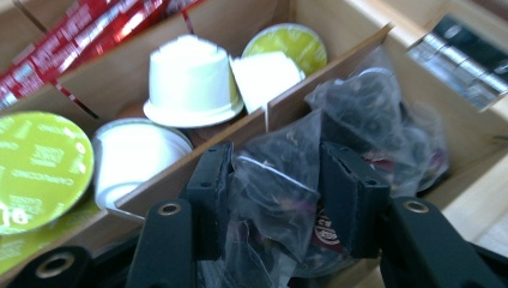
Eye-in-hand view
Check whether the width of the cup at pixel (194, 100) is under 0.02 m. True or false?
False
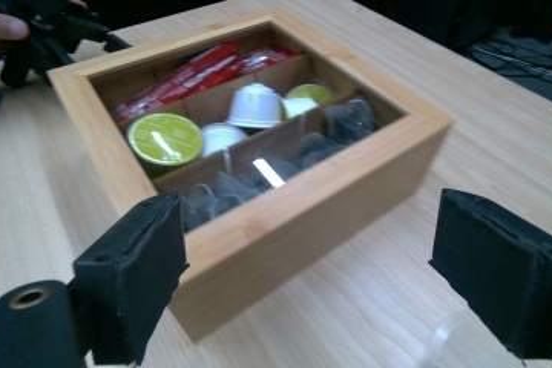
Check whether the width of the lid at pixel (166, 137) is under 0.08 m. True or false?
True
